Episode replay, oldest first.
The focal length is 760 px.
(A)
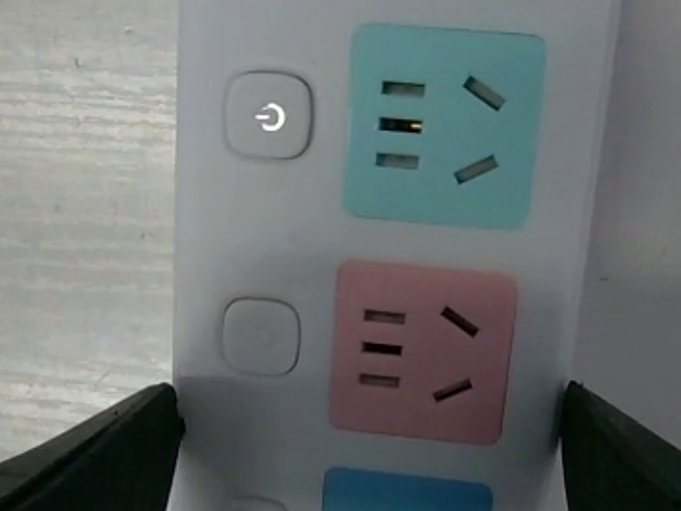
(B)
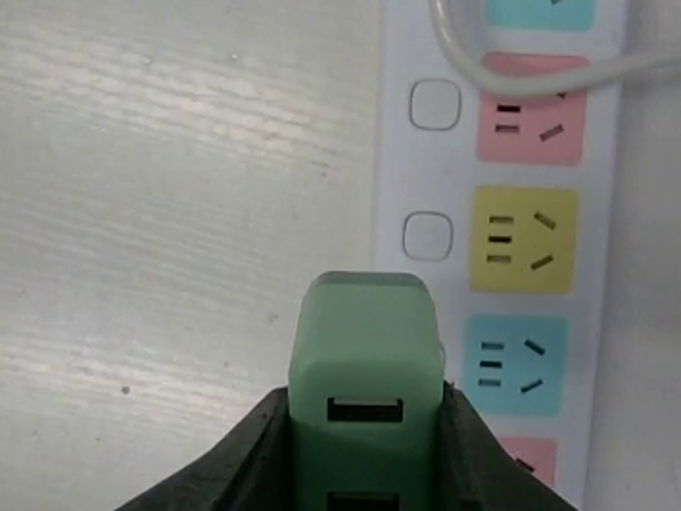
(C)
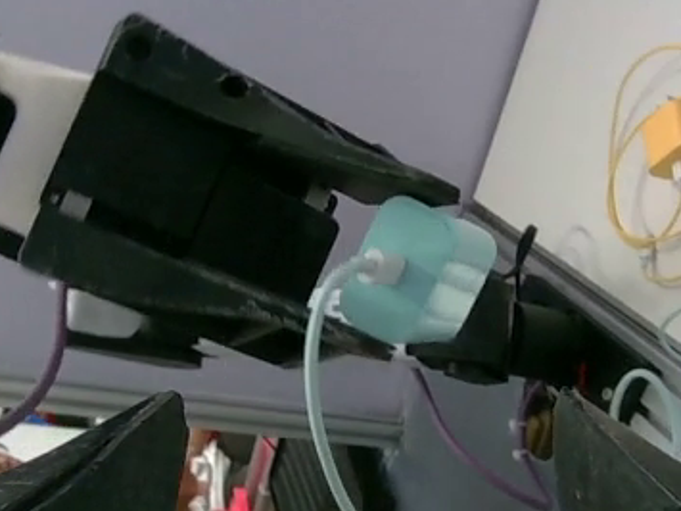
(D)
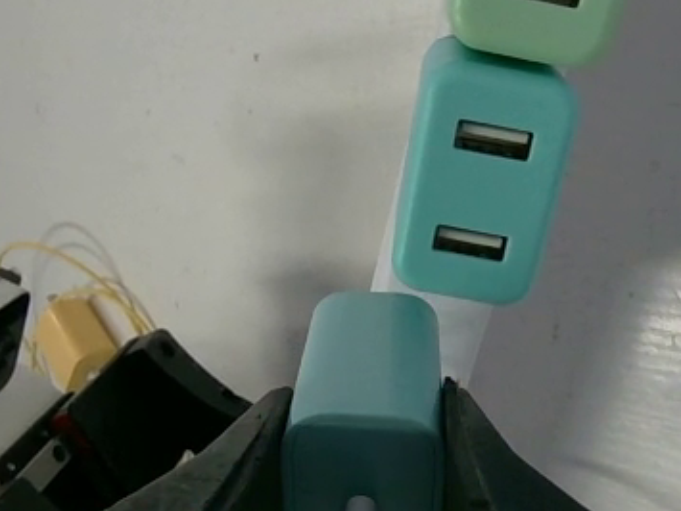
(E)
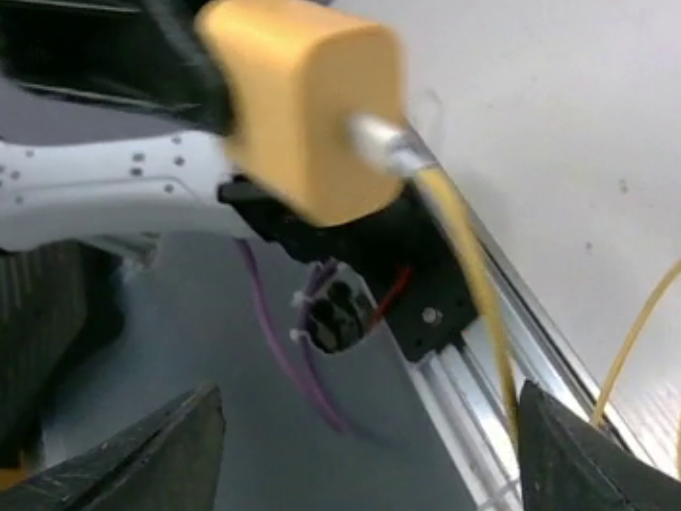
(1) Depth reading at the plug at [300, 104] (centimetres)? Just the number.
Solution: 15.6
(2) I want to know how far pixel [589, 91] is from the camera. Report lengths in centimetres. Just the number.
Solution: 49.1
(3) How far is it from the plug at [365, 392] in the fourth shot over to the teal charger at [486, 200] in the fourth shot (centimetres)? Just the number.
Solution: 3.8
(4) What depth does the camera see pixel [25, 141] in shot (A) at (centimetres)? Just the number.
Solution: 17.2
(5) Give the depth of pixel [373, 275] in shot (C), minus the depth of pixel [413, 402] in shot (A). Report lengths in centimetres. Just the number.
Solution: 7.6
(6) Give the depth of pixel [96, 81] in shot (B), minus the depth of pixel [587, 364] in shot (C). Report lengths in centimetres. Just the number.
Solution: -33.0
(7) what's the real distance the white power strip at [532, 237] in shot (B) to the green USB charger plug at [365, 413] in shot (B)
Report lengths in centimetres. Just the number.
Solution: 13.4
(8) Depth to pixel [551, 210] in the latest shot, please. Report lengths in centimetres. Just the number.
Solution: 48.0
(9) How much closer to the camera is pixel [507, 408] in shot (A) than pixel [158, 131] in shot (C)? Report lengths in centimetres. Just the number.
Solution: 13.3
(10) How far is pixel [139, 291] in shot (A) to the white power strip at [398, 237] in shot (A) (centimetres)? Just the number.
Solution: 7.1
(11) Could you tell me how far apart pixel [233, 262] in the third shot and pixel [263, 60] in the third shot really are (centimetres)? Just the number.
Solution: 56.0
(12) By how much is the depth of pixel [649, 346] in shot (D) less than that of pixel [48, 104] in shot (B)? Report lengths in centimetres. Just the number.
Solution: 6.0
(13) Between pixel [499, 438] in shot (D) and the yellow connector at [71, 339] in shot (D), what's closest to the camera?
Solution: pixel [499, 438] in shot (D)
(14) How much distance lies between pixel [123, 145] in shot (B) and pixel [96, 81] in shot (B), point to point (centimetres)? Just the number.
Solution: 2.4
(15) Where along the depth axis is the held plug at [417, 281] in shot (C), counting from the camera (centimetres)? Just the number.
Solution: 21.2
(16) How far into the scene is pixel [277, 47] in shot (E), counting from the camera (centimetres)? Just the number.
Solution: 15.6
